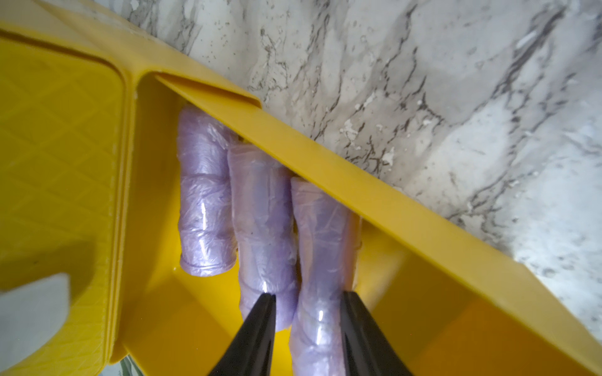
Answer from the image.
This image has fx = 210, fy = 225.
Suppose you drive the end effector forward by 4 cm. Would you still come up short of the purple roll near (260,178)? (yes/no)
no
Is the purple roll near (260,178) on the left or right of the gripper as seen in the photo?
left
up or down in the cam view to aim at the purple roll near (260,178)
up
